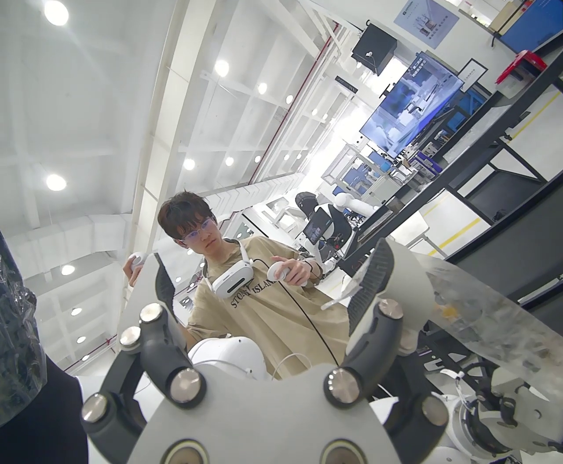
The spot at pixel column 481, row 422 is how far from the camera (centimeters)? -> The depth of the spot at pixel column 481, row 422 is 20.6 cm.
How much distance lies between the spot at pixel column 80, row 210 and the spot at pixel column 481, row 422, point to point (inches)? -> In the real scene, the spot at pixel column 80, row 210 and the spot at pixel column 481, row 422 are separated by 143.2 in, point to point.
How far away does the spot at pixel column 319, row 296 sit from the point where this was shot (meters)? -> Along the camera's viewing axis, the spot at pixel column 319, row 296 is 0.704 m out.
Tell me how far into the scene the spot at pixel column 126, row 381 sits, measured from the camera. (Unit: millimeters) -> Seen from the camera, the spot at pixel column 126, row 381 lies at a depth of 65 mm.
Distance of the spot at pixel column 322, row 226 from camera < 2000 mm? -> yep
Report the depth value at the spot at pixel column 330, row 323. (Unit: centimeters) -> The depth of the spot at pixel column 330, row 323 is 64.4 cm.
